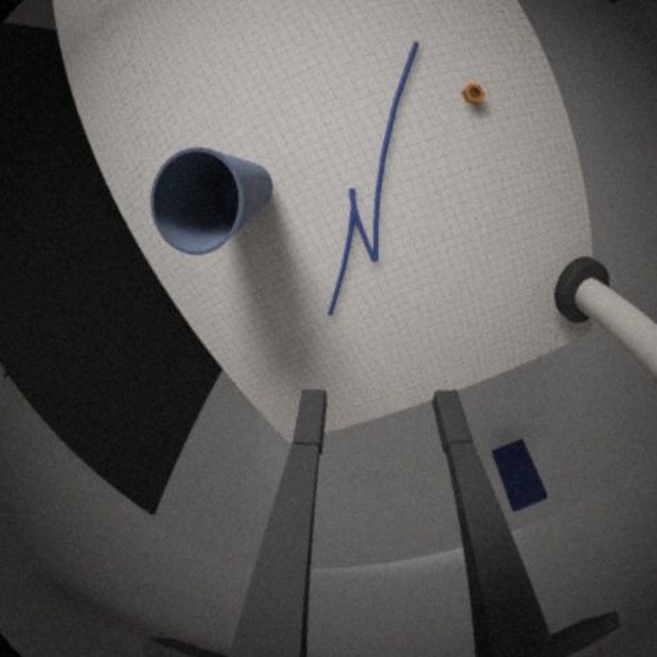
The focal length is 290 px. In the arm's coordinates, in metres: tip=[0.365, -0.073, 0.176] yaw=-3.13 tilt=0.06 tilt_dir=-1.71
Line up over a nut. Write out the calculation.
Nut: pixel (476, 89)
Where the gripper would land: (366, 250)
Gap right in the image ≈ 0.102 m
Gap up in the image ≈ 0.180 m
Image right, in the arm's axes = (cos(yaw), sin(yaw)) = (cos(-3.13), sin(-3.13)) = (-1.000, -0.012)
Image up, in the arm's axes = (-sin(yaw), cos(yaw)) = (0.012, -1.000)
Move = gap right × image right + gap up × image up = 0.102 × (-1.000, -0.012) + 0.180 × (0.012, -1.000) = (-0.100, -0.181) m
Target = tip + move = (0.365, -0.073) + (-0.100, -0.181) = (0.265, -0.254) m
Distance to move = √((-0.100)² + (-0.181)²) = 0.207 m
Lined up to begin with (within 0.02 m)? 0.207 ≥ 0.02, so no
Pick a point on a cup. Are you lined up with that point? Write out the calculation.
Cup: pixel (206, 198)
Where the gripper would land: (366, 250)
Gap right in the image ≈ -0.149 m
Gap up in the image ≈ 0.066 m
Image right, in the arm's axes = (cos(yaw), sin(yaw)) = (cos(-3.13), sin(-3.13)) = (-1.000, -0.012)
Image up, in the arm's axes = (-sin(yaw), cos(yaw)) = (0.012, -1.000)
Move = gap right × image right + gap up × image up = -0.149 × (-1.000, -0.012) + 0.066 × (0.012, -1.000) = (0.150, -0.064) m
Target = tip + move = (0.365, -0.073) + (0.150, -0.064) = (0.515, -0.137) m
Distance to move = √(0.150² + (-0.064)²) = 0.163 m
Lined up (within 0.02 m)? 0.163 ≥ 0.02, so no
